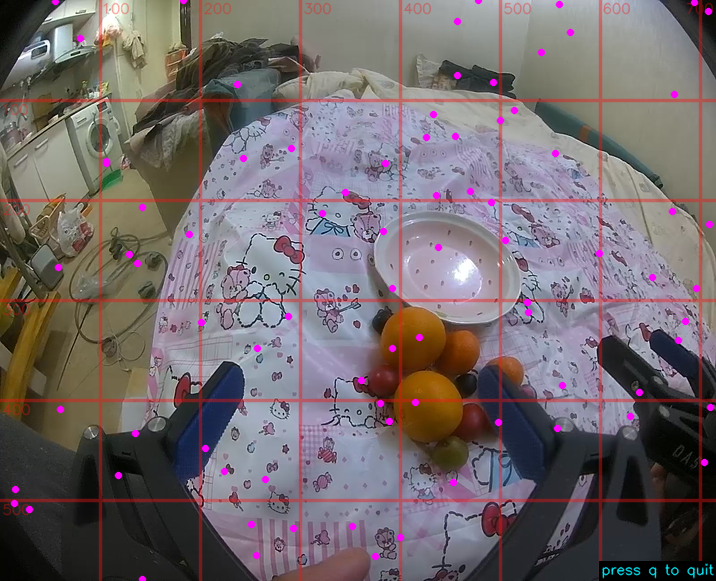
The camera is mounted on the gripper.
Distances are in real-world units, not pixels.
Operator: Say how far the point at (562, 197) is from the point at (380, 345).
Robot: Approximately 0.640 metres
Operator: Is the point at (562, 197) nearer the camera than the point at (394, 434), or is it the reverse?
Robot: The point at (394, 434)
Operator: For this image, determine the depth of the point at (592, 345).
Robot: Approximately 0.280 metres
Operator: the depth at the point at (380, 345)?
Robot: Approximately 0.256 metres
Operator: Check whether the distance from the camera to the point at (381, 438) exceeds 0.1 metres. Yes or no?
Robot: Yes
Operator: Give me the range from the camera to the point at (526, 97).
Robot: Approximately 1.185 metres
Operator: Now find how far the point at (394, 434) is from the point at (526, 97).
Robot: Approximately 1.924 metres
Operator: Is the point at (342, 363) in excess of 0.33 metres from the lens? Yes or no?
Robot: No
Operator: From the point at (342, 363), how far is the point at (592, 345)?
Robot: Approximately 0.347 metres
